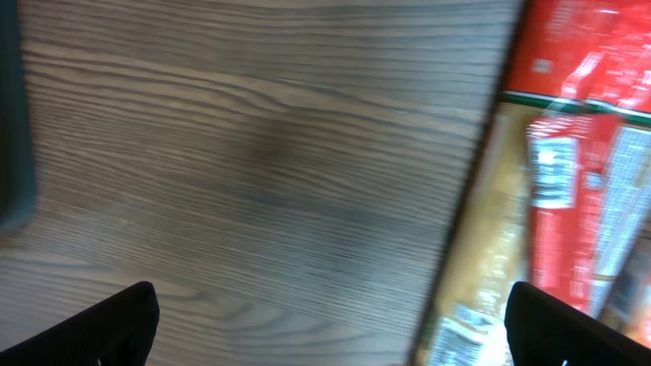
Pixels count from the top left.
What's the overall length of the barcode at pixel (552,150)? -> 33 mm
